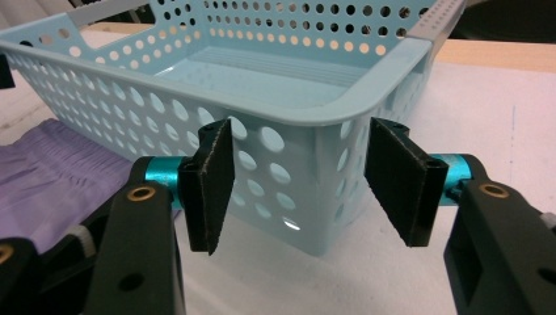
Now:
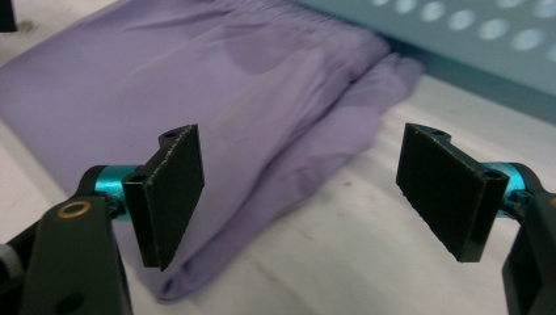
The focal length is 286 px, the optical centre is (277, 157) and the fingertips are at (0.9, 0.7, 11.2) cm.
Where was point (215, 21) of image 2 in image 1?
[22, 179]
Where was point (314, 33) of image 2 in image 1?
[81, 185]
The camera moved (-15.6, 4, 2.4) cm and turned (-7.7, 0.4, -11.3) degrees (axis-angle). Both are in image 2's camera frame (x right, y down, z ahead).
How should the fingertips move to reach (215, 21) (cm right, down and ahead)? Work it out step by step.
Match in image 1: (22, 179)
Lens distortion: small
Corrected for the turn = (22, 179) rotated by (7.7, -0.4, 11.3) degrees = (20, 89)
Shift in x = 20 - 215 = -195 px
Pixels from centre = 20 - 277 = -257 px
Depth = (focal length * move right - pixels from centre * move ahead) / shift = (286 * (-15.6) - (-257) * 2.4) / (-195) = (-4461.6 - (-616.8)) / (-195) = -3844.8 / (-195) = 19.7 cm
Right of the camera = (x - centre x) * depth / focal length = (215 - 277) * 19.7 / 286 = -4.3 cm
Down from the camera = (y - centre y) * depth / focal length = (21 - 157) * 19.7 / 286 = -9.4 cm
Offset = (right, down, depth) - fingertips = (-4.3, -9.4, 19.7) - (0.9, 0.7, 11.2) = (-5.2, -10.1, 8.5) cm
If I closed now, would that point be between the fingertips? no
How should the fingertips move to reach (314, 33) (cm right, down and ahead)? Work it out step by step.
Match in image 1: (81, 185)
Lens distortion: small
Corrected for the turn = (81, 185) rotated by (7.7, -0.4, 11.3) degrees = (79, 107)
Shift in x = 79 - 314 = -235 px
Pixels from centre = 79 - 277 = -198 px
Depth = (focal length * move right - pixels from centre * move ahead) / shift = (286 * (-15.6) - (-198) * 2.4) / (-235) = (-4461.6 - (-475.2)) / (-235) = -3986.4 / (-235) = 17.0 cm
Right of the camera = (x - centre x) * depth / focal length = (314 - 277) * 17.0 / 286 = 2.2 cm
Down from the camera = (y - centre y) * depth / focal length = (33 - 157) * 17.0 / 286 = -7.4 cm
Offset = (right, down, depth) - fingertips = (2.2, -7.4, 17.0) - (0.9, 0.7, 11.2) = (1.3, -8.1, 5.8) cm
If I closed now, would that point be between the fingertips? no
